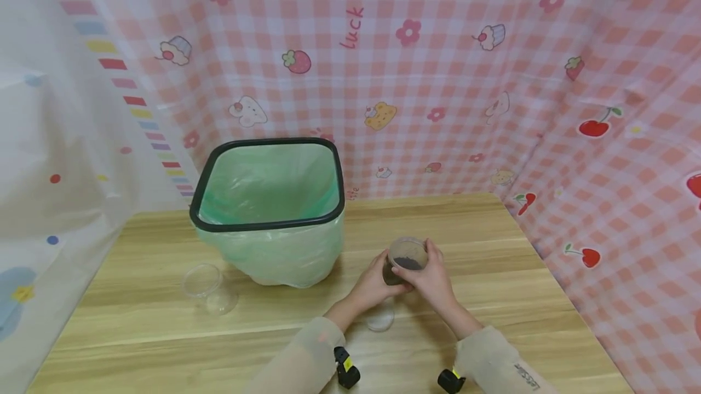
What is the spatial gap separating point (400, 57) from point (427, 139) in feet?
0.691

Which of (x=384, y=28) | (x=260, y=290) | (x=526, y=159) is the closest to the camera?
(x=384, y=28)

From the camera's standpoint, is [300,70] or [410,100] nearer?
[300,70]

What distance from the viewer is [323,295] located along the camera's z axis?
572 mm

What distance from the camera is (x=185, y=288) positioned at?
477 mm

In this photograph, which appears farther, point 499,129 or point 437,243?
point 437,243

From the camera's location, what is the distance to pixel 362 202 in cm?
77.2

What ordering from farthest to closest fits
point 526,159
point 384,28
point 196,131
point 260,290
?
point 526,159
point 260,290
point 196,131
point 384,28

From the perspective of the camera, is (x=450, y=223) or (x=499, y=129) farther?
(x=450, y=223)

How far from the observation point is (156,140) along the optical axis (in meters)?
0.554

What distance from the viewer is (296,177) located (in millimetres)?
543

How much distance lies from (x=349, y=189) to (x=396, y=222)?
0.160 meters

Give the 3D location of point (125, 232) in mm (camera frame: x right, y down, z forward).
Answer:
(-554, 95, 666)

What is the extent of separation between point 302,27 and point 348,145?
0.262 m

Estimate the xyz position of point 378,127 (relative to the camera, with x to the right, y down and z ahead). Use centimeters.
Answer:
(5.3, -16.3, 57.8)

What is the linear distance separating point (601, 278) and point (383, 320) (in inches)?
16.26

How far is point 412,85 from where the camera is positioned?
51.1 centimetres

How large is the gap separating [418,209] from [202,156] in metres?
0.538

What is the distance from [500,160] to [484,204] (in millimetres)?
147

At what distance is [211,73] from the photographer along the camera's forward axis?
46.0 cm

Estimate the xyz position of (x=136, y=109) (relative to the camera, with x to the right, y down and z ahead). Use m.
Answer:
(-0.395, -0.177, 0.499)

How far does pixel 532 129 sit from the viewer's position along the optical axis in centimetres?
59.5

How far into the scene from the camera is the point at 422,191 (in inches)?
30.21
